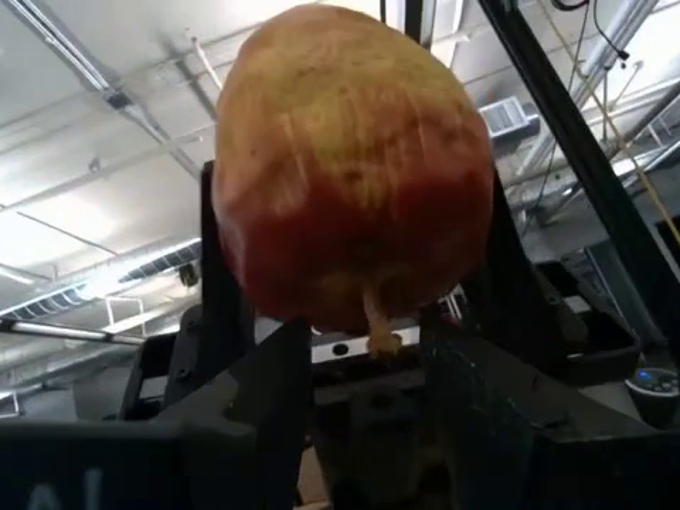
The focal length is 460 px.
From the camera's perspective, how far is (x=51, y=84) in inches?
96.13

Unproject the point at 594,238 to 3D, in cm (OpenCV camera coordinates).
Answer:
(284.1, -18.3, 514.6)

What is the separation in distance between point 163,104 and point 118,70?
14.50 inches

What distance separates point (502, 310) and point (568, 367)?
0.03m

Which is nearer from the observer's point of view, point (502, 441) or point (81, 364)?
point (502, 441)

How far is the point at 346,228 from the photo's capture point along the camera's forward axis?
0.10m

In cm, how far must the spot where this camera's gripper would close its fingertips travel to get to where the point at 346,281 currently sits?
1.6

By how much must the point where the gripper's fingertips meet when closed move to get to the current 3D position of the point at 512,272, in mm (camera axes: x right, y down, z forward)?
(47, -14, 39)

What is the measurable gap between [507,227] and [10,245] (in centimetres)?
441.0

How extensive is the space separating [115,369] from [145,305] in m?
0.97

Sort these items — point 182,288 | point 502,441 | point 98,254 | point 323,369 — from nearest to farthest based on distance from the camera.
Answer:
point 502,441 < point 323,369 < point 98,254 < point 182,288

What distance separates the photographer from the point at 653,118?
13.694ft

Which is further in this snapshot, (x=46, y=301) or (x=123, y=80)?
(x=46, y=301)

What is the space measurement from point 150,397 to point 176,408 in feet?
0.34

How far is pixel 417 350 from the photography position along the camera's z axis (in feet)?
0.57

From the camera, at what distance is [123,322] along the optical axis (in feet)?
15.27

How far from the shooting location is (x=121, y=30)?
2.29 m

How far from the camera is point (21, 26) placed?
211.2 cm

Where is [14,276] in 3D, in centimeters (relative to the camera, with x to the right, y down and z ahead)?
(-286.9, 19.3, 395.8)

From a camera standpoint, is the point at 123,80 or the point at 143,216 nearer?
the point at 123,80

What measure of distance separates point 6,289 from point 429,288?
5038mm

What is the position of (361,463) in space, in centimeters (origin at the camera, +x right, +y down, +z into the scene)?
(0.9, 8.4, 18.3)

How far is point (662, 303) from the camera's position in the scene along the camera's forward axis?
0.57 m

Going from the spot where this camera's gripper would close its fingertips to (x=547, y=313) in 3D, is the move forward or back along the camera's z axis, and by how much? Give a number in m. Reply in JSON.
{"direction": "forward", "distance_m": 0.041}

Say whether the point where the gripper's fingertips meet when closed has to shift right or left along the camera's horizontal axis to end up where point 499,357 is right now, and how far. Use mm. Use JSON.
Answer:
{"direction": "right", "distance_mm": 20}

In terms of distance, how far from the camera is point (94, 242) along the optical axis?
3.94m

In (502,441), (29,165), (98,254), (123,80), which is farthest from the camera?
(98,254)
